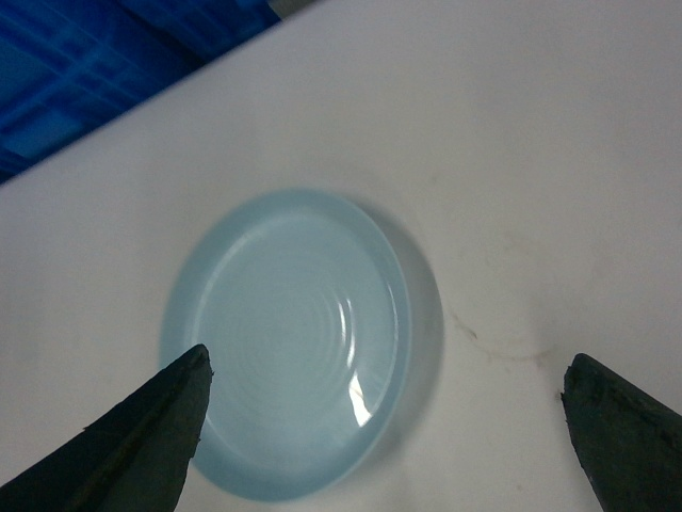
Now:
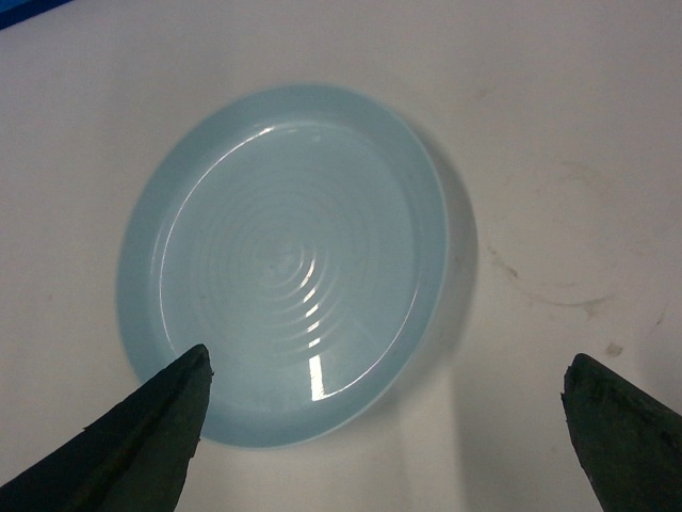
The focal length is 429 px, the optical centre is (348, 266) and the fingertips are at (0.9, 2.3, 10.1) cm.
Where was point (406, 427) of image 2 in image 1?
[399, 474]
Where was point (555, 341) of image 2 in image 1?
[513, 392]
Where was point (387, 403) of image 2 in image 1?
[381, 454]
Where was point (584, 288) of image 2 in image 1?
[532, 343]
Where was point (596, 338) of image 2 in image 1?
[545, 387]
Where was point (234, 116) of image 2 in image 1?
[242, 216]
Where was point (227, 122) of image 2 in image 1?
[237, 221]
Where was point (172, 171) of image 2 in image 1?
[197, 266]
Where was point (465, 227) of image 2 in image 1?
[431, 297]
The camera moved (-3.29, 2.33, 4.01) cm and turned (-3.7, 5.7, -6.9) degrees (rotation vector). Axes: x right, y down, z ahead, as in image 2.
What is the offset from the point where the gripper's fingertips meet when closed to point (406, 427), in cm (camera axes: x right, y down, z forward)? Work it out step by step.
Same point in image 1: (399, 474)
Lens distortion: small
Corrected for the turn = (399, 474) rotated by (3.7, -5.7, 6.9) degrees = (332, 442)
Parallax in x = 332 − 406 = -74 px
Pixels from centre = 332 − 348 = -16 px
Depth = (focal length × move right − pixels from centre × move ahead) ÷ parallax = (429 × (-3.29) − (-16) × 4.01) ÷ (-74) = (-1411.41 − (-64.16)) ÷ (-74) = -1347.25 ÷ (-74) = 18.2 cm
Right of the camera = (x − centre x) × depth ÷ focal length = (406 − 348) × 18.2 ÷ 429 = 2.5 cm
Down from the camera = (y − centre y) × depth ÷ focal length = (427 − 266) × 18.2 ÷ 429 = 6.8 cm
From the fingertips = (right, down, depth) − fingertips = (2.5, 6.8, 18.2) − (0.9, 2.3, 10.1) = (1.6, 4.5, 8.1) cm
Would the fingertips close on that exact spot? no
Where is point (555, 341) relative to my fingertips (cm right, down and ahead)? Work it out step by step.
Same point in image 1: (513, 392)
Lens distortion: small
Corrected for the turn = (513, 392) rotated by (3.7, -5.7, 6.9) degrees = (450, 375)
Parallax in x = 450 − 555 = -105 px
Pixels from centre = 450 − 348 = 102 px
Depth = (focal length × move right − pixels from centre × move ahead) ÷ parallax = (429 × (-3.29) − 102 × 4.01) ÷ (-105) = (-1411.41 − 409.02) ÷ (-105) = -1820.43 ÷ (-105) = 17.3 cm
Right of the camera = (x − centre x) × depth ÷ focal length = (555 − 348) × 17.3 ÷ 429 = 8.3 cm
Down from the camera = (y − centre y) × depth ÷ focal length = (341 − 266) × 17.3 ÷ 429 = 3.0 cm
From the fingertips = (right, down, depth) − fingertips = (8.3, 3.0, 17.3) − (0.9, 2.3, 10.1) = (7.4, 0.7, 7.2) cm
Would the fingertips close on that exact spot? no
